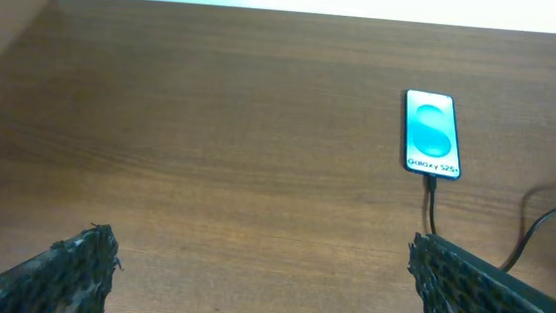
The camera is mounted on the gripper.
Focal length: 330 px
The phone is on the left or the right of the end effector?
Right.
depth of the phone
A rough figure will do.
465 mm.
